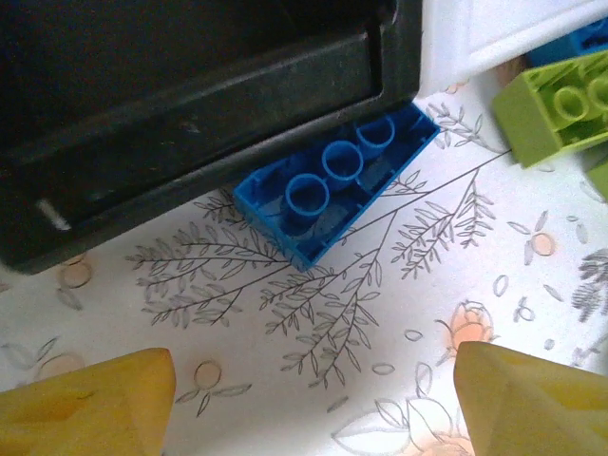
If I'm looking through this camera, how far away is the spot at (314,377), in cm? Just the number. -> 12.0
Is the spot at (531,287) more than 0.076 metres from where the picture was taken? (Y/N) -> Y
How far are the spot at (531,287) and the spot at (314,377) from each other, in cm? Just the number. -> 8.8
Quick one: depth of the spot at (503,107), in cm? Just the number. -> 14.3
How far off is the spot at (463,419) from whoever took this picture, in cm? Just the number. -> 12.4
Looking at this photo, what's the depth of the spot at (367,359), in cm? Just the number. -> 12.4
